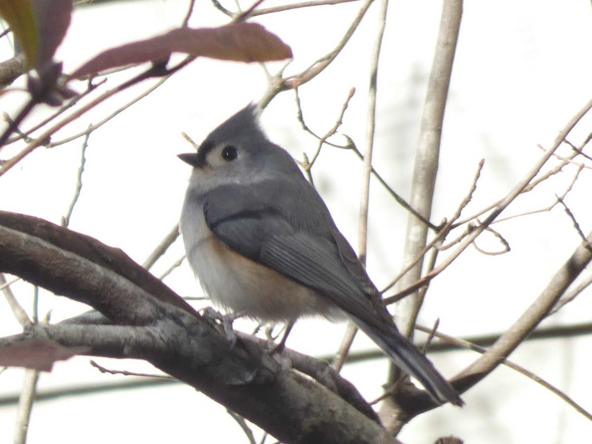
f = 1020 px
Q1. Depth estimate for the thin bare twig at (78, 180), please.
A1. 14.6 in

Q2. Less than 9 in from the camera: is that where the tufted titmouse is? Yes or no?
A2. no

Q3. I want to know how far the spot at pixel (280, 310) is from the camera.
A3. 15.2 in

Q4. What's the 3D distance the tufted titmouse at (280, 243) to the thin bare twig at (78, 180)?
A4. 3.2 in

Q5. Quick one: depth of the spot at pixel (263, 267)?
A5. 15.2 in

